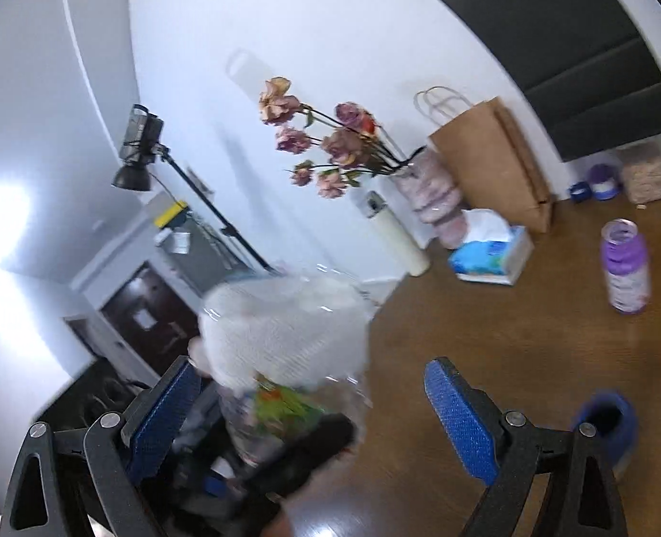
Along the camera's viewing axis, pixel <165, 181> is 249 centimeters out.
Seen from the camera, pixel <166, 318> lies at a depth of 362 centimeters.
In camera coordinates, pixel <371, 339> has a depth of 62 centimeters.
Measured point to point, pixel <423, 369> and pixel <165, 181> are 291 centimeters apart.
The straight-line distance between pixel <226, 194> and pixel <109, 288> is 302 centimeters.
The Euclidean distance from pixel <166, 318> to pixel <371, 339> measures 387 centimeters.
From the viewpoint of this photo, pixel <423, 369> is 43 centimeters away.
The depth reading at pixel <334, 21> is 49 centimeters.
